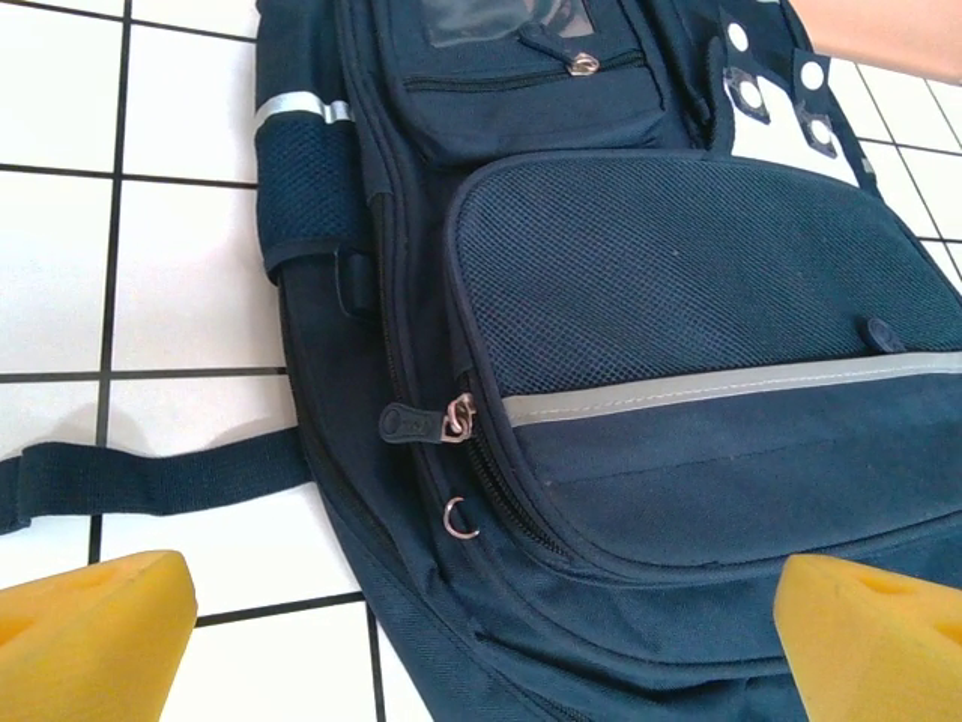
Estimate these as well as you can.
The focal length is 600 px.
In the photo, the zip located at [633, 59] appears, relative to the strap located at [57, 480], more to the right.
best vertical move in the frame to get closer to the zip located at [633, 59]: up
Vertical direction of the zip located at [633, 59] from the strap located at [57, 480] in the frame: up
